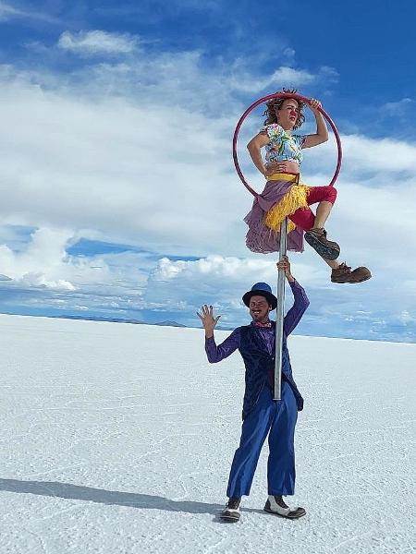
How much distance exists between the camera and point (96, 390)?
24.2 feet

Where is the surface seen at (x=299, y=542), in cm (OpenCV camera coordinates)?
(46, 132, 311)

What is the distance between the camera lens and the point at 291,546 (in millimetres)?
3051

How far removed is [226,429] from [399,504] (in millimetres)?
2059

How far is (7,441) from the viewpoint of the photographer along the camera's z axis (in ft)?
15.8

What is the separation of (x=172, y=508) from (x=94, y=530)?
521mm

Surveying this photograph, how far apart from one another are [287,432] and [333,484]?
0.95m

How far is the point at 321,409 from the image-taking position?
6820 millimetres

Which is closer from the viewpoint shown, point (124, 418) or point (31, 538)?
point (31, 538)

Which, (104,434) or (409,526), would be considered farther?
(104,434)

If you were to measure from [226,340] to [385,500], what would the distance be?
143 centimetres

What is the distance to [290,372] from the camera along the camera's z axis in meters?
3.57

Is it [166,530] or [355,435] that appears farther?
[355,435]

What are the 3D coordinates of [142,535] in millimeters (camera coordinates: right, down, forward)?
(-325, 1287, 3113)

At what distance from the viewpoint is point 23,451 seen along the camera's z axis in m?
4.54

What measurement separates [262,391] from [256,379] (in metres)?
0.07

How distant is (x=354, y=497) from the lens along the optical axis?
3867mm

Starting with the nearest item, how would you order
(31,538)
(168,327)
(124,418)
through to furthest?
(31,538) < (124,418) < (168,327)

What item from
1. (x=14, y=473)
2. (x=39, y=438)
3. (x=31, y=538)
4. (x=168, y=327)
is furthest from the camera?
(x=168, y=327)

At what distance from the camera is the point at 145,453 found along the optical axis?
465 cm

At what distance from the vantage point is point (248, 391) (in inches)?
137

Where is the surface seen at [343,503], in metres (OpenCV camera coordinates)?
(0.81, 1.36, 3.73)

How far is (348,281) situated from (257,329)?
25.0 inches
